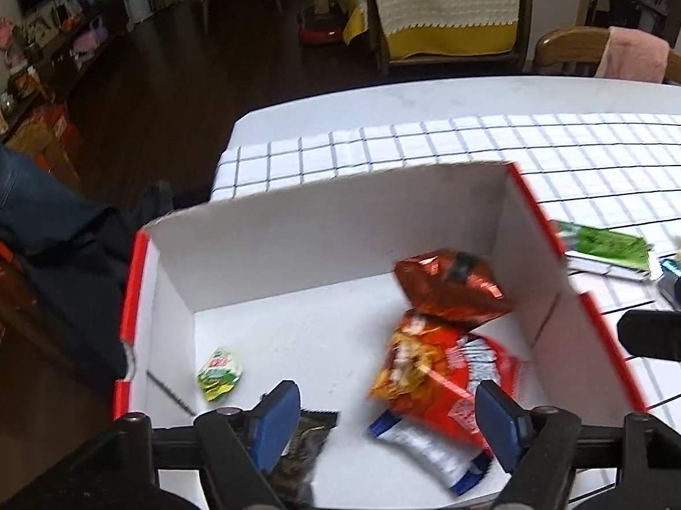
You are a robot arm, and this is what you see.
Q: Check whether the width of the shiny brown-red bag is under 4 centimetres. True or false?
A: False
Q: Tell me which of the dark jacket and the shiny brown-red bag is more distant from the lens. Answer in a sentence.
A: Between the dark jacket and the shiny brown-red bag, the more distant from the lens is the dark jacket.
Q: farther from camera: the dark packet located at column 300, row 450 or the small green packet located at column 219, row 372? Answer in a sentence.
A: As for the dark packet located at column 300, row 450 and the small green packet located at column 219, row 372, the farther away is the small green packet.
